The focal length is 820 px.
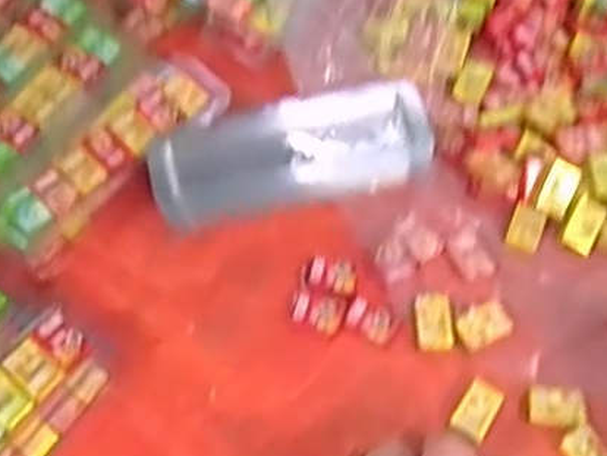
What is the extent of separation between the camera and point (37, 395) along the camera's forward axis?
0.362 meters

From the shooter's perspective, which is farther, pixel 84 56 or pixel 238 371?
pixel 84 56

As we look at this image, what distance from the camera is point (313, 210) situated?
1.413 ft

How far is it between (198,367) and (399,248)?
11.8 cm

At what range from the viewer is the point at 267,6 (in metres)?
0.472

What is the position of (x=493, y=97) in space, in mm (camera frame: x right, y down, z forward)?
(107, -74, 467)

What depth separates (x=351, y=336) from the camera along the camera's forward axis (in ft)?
1.327

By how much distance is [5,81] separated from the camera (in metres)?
0.453

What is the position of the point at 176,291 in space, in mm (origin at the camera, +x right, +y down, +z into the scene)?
(-64, 32, 417)

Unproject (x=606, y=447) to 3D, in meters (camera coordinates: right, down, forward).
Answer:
(0.139, 0.101, 0.379)

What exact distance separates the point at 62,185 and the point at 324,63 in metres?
0.158

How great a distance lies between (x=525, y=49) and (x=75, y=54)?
0.255m

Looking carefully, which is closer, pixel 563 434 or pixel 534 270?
pixel 563 434

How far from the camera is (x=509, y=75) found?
1.554 feet

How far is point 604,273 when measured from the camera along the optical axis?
0.420 meters

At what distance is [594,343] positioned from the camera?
0.403 meters

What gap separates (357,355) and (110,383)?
0.391ft

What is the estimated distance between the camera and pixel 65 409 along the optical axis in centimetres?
38.2

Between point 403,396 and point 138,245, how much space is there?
0.529 feet

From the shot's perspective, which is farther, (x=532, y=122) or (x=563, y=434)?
(x=532, y=122)

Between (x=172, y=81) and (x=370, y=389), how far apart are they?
0.631ft
